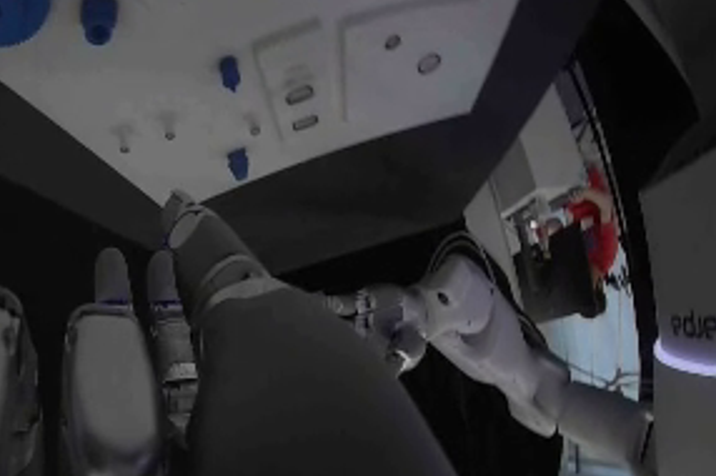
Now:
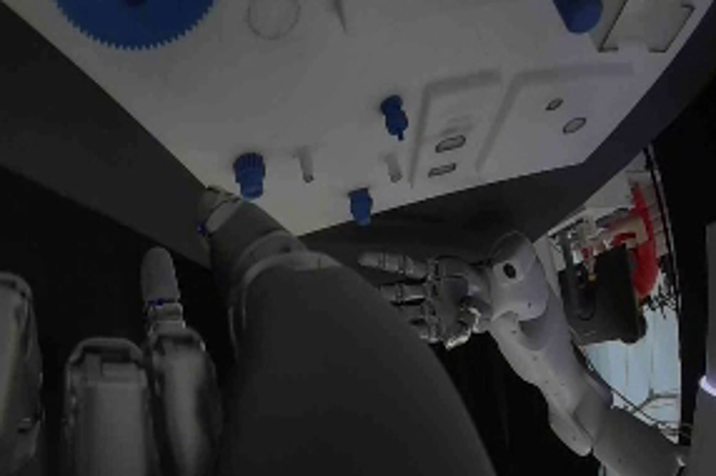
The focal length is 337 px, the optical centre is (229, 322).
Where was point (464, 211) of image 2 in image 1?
[361, 173]
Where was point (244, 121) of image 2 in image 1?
[105, 93]
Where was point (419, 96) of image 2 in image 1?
[249, 52]
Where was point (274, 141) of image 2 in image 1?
[139, 109]
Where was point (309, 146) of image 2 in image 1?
[175, 111]
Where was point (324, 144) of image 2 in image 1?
[181, 107]
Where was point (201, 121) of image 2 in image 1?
[73, 96]
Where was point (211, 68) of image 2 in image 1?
[67, 55]
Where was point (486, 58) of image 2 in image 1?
[300, 8]
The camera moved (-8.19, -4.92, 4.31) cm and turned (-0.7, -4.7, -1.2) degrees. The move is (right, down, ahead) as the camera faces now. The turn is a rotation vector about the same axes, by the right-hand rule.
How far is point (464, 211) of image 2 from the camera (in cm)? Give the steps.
Same point in image 1: (361, 173)
Lens distortion: too large to triangulate
Estimated depth ≈ 35.4 cm
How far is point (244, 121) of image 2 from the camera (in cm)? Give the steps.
Same point in image 1: (105, 93)
Lens distortion: too large to triangulate
Estimated depth ≈ 18.6 cm
